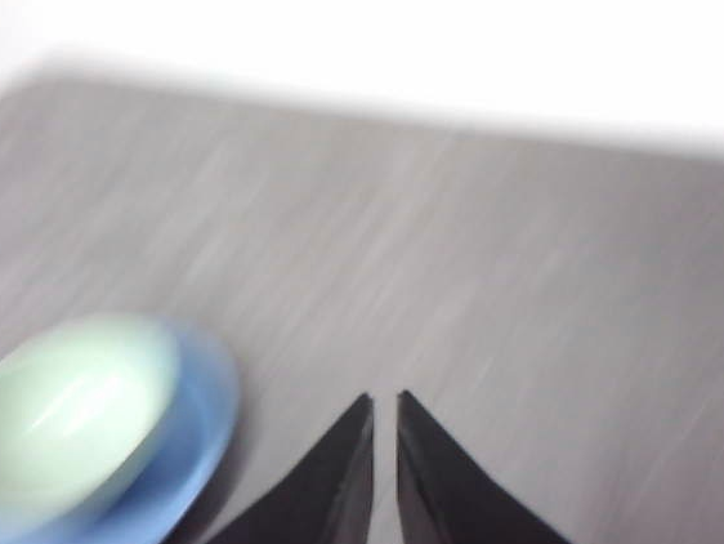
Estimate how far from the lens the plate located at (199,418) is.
422 millimeters
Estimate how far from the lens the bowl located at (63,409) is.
448 millimeters
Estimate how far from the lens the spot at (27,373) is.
434 millimeters
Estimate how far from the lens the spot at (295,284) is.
543 millimeters
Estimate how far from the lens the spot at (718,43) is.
594 millimeters
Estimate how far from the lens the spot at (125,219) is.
637 millimeters
